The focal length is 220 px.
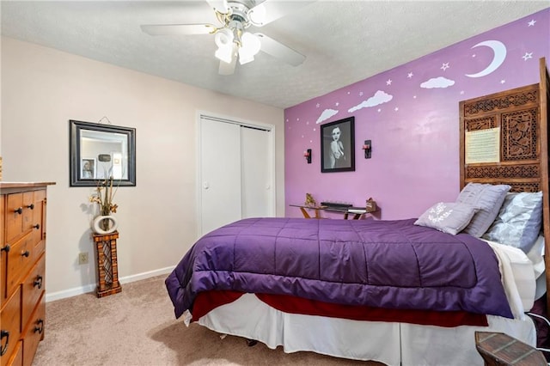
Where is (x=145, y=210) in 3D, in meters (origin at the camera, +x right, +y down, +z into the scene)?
(-1.53, 0.33, 2.63)

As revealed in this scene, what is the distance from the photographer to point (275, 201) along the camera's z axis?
3926 millimetres

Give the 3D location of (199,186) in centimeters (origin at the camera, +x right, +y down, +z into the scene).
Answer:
(-103, 4, 305)

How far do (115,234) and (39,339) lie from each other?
39.4 inches

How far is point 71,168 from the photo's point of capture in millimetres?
2203

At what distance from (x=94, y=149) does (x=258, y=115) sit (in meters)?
2.21

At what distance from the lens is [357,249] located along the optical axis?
50.4 inches

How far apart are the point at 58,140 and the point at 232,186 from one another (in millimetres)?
1985

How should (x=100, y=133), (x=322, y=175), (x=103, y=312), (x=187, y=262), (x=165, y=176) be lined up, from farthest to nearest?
(x=322, y=175)
(x=165, y=176)
(x=100, y=133)
(x=103, y=312)
(x=187, y=262)

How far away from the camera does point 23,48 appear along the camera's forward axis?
2.00 metres

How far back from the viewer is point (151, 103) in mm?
2662

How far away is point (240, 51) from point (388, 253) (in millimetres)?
1645

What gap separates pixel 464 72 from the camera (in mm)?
2057

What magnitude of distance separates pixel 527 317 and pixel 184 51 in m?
3.16

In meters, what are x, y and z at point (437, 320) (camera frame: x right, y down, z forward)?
(0.87, 0.73, 1.18)

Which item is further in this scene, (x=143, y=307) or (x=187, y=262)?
(x=143, y=307)

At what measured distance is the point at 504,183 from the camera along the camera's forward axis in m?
1.77

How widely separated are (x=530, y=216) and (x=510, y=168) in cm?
60

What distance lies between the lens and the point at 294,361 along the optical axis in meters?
1.34

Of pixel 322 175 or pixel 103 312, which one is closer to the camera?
pixel 103 312

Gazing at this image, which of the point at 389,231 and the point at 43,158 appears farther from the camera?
the point at 43,158

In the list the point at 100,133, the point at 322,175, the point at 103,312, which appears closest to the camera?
the point at 103,312

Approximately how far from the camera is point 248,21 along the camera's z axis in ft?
5.02
